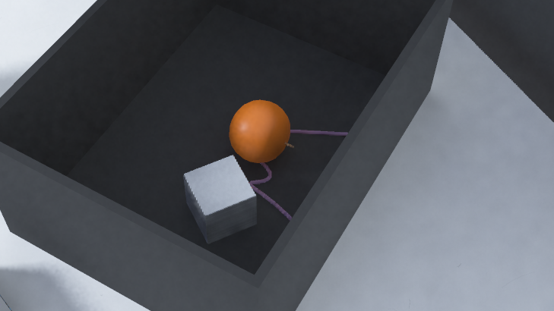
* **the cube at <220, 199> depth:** 84.1 centimetres.
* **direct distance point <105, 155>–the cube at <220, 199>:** 17.1 centimetres.
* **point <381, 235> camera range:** 88.8 centimetres.
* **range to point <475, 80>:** 101.6 centimetres.
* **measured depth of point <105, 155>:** 93.8 centimetres.
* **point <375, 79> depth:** 101.0 centimetres.
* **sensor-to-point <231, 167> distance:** 86.4 centimetres.
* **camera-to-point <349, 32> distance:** 99.1 centimetres.
